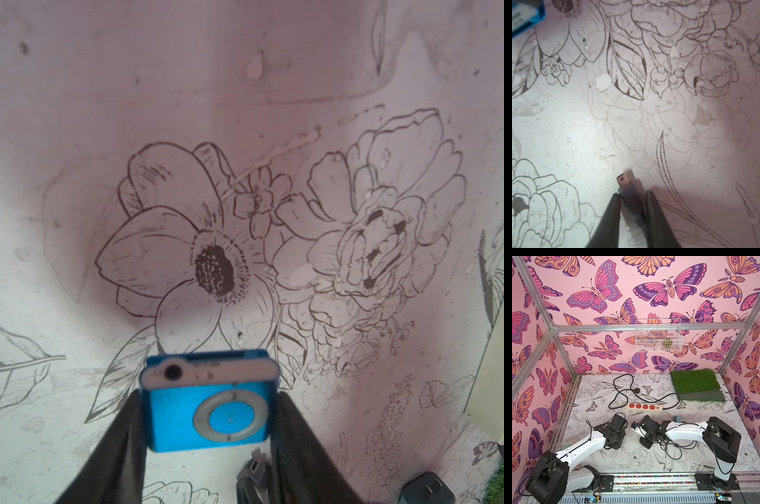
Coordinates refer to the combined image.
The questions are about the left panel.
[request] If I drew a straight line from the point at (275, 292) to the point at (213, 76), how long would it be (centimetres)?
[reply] I'd say 8.3 cm.
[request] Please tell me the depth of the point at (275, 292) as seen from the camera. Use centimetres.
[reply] About 12.9 cm from the camera.
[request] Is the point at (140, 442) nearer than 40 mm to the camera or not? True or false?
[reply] False
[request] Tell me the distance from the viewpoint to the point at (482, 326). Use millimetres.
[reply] It's roughly 233 mm from the lens.
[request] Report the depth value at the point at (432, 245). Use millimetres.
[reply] 163 mm.
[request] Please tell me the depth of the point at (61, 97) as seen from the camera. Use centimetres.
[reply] That's 6.6 cm.
